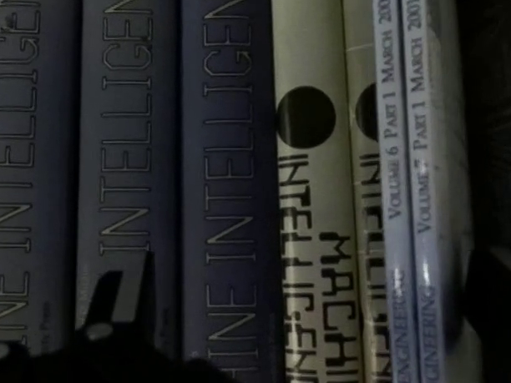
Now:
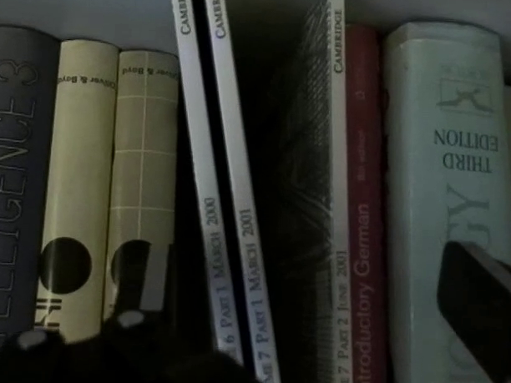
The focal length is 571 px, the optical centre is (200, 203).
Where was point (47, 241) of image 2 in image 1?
[280, 95]
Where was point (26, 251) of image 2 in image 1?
[262, 107]
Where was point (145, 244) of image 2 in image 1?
hidden
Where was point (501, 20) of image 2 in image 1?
out of view
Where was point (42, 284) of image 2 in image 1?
[282, 142]
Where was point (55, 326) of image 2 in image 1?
[304, 184]
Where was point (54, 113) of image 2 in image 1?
out of view
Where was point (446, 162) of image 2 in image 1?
out of view
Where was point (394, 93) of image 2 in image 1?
out of view
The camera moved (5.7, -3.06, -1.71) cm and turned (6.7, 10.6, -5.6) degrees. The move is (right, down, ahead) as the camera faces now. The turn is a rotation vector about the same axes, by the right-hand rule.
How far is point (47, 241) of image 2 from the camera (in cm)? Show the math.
Same point in image 1: (280, 95)
Lens distortion: small
Corrected for the turn = (280, 95) rotated by (-6.7, -10.6, 5.6) degrees = (180, 167)
Parallax in x = 180 - 47 = 133 px
Pixels from centre = 180 - 200 = -20 px
Depth = (focal length * move right - pixels from centre * move ahead) / parallax = (571 * 5.7 - (-20) * (-1.71)) / 133 = (3254.7 - 34.2) / 133 = 3220.5 / 133 = 24.2 cm
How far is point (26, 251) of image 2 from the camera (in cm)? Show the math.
Same point in image 1: (262, 107)
Lens distortion: small
Corrected for the turn = (262, 107) rotated by (-6.7, -10.6, 5.6) degrees = (162, 176)
Parallax in x = 162 - 26 = 136 px
Pixels from centre = 162 - 200 = -38 px
Depth = (focal length * move right - pixels from centre * move ahead) / parallax = (571 * 5.7 - (-38) * (-1.71)) / 136 = (3254.7 - 64.98) / 136 = 3189.72 / 136 = 23.5 cm
